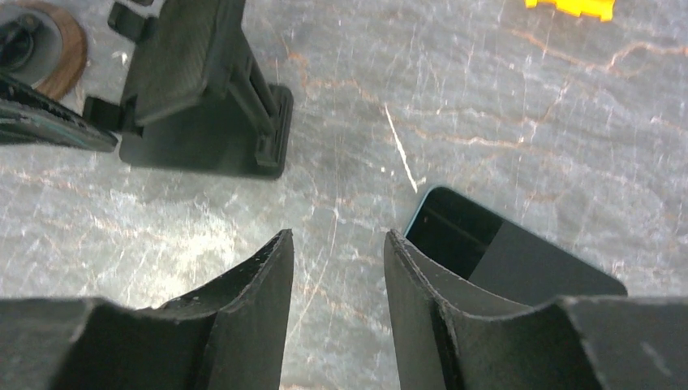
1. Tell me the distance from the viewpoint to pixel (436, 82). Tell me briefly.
The distance between the lens and pixel (436, 82) is 261 mm.
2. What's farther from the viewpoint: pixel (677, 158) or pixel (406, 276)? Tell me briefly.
Between pixel (677, 158) and pixel (406, 276), the more distant from the lens is pixel (677, 158).
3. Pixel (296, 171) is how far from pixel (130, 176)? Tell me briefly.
The Euclidean distance from pixel (130, 176) to pixel (296, 171) measures 118 mm.
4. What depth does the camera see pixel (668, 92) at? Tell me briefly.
Looking through the camera, pixel (668, 92) is about 261 mm away.
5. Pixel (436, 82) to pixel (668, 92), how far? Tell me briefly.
The segment joining pixel (436, 82) and pixel (668, 92) has a length of 174 mm.
